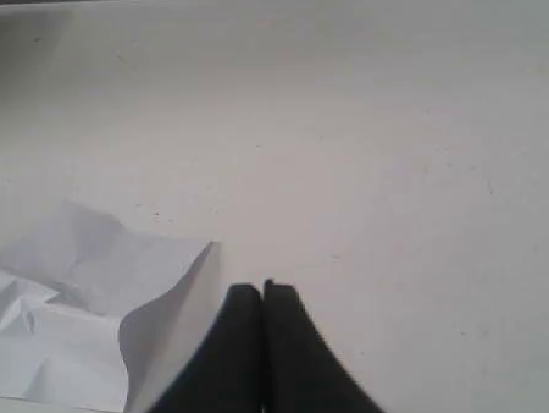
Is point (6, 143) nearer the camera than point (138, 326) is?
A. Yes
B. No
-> B.
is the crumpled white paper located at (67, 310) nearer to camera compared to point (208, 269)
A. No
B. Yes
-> B.
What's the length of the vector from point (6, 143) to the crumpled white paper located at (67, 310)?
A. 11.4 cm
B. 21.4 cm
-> B.
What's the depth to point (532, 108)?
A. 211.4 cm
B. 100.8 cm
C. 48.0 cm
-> C.
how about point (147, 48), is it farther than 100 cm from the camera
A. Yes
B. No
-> B.
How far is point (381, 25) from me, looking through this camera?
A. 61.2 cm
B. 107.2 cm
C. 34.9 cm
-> A.
